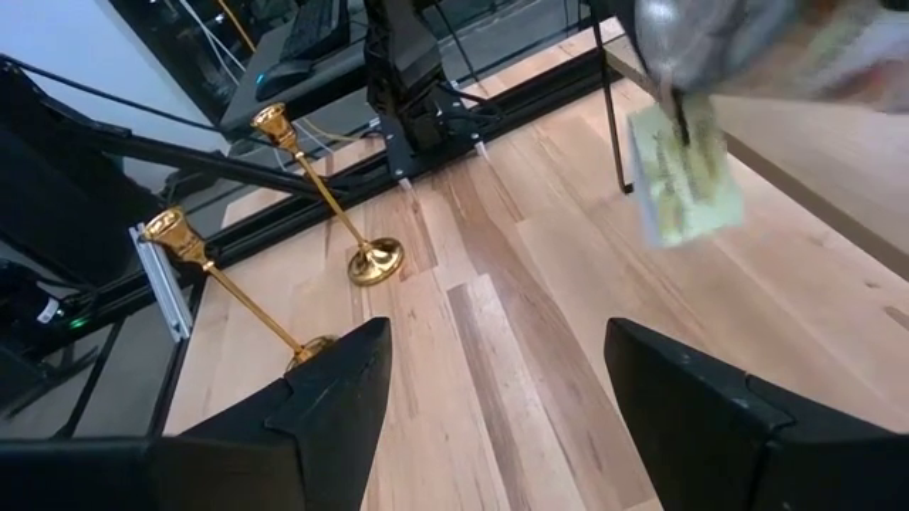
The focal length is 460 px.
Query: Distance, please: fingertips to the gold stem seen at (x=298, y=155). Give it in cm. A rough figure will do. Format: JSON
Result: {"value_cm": 35}
